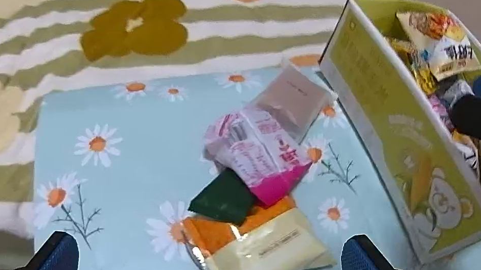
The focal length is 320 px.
Gust hitting the lime-green cardboard box at [439, 199] on its centre-facing side: would it move right or left in the photo?
Answer: right
Of the two upright gridlines in a rule-of-thirds overlay, which one, right or left, is more distant from the lime-green cardboard box at [439, 199]?
Answer: left
A horizontal line sweeps down the photo from the top edge. Which of the dark green packet at [226, 199] or the orange-and-cream packet at [243, 261] does it touch first?
Answer: the dark green packet
